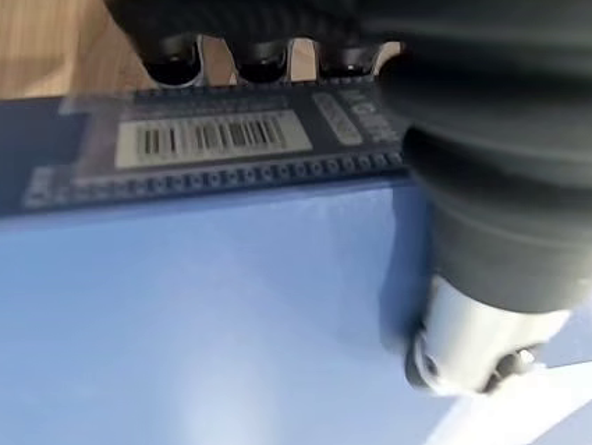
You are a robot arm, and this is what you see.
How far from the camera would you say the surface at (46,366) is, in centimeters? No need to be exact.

The depth is 8 cm.

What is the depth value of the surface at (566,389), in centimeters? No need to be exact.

Estimated at 15 cm.

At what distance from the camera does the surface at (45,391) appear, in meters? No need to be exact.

Estimated at 0.08 m.

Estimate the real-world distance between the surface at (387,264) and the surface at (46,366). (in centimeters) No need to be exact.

I'd say 7 cm.

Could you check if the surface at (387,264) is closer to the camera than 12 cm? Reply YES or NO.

YES

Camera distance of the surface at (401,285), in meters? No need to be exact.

Estimated at 0.09 m.

